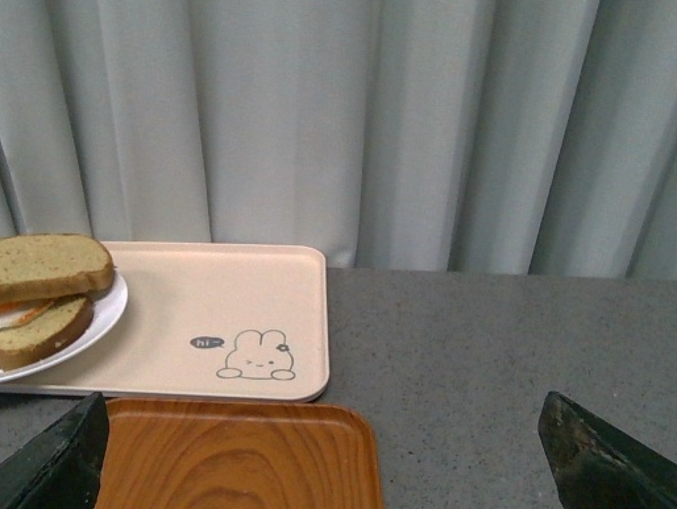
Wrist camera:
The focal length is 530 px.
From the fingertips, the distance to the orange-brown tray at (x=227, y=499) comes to 28.5 centimeters.
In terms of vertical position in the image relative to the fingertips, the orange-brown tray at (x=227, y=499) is further down.
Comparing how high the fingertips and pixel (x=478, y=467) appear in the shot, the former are higher.
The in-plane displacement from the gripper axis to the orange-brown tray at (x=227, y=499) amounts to 3.8 centimeters left and 23.3 centimeters down.
